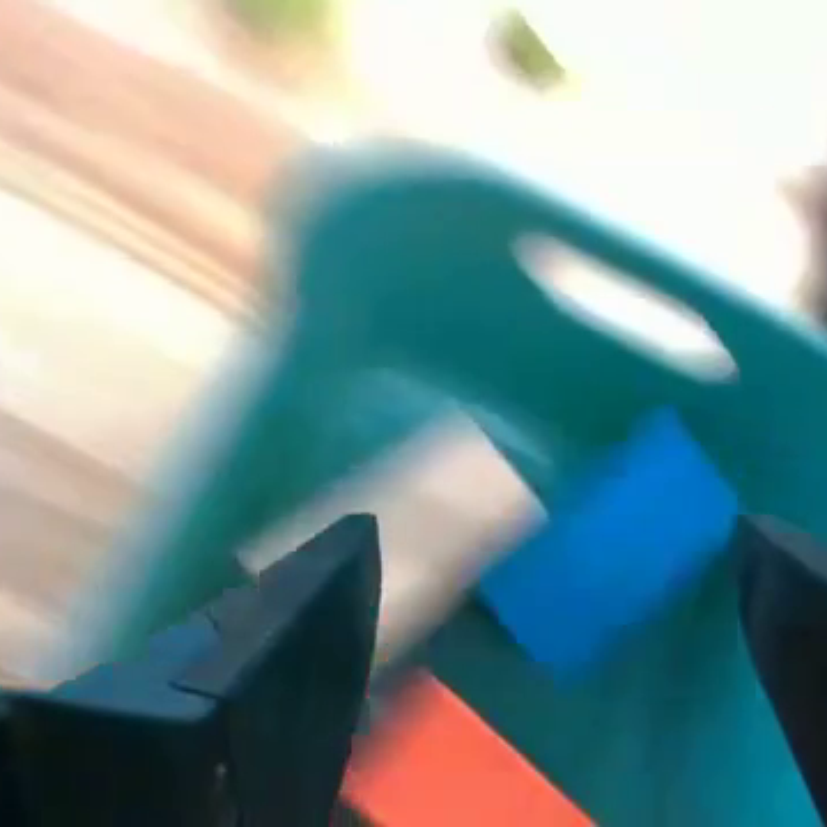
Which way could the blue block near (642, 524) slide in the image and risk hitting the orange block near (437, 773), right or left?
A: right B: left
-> B
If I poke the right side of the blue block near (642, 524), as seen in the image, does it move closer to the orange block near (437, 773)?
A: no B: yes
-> B
